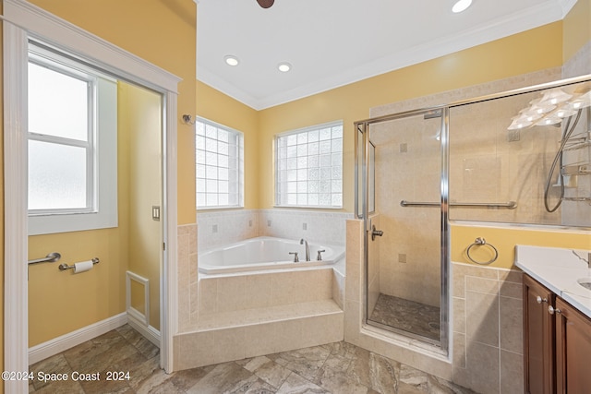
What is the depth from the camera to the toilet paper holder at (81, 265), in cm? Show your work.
Opposite edges: (58, 269), (99, 262)
True span across the line of sight ≈ 33.1 cm
Span in the image = √((99 - 58)² + (269 - 262)²) = 42 px
Focal length ≈ 210 px
Distance from the camera = focal length · true span / span in the image = 210 · 33.1 / 42 = 165.5 cm
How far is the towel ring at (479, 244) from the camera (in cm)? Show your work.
Opposite edges: (471, 243), (492, 263)
True span across the line of sight ≈ 18.7 cm
Span in the image = √((492 - 471)² + (263 - 243)²) = 29 px
Distance from the camera = focal length · true span / span in the image = 210 · 18.7 / 29 = 135.4 cm
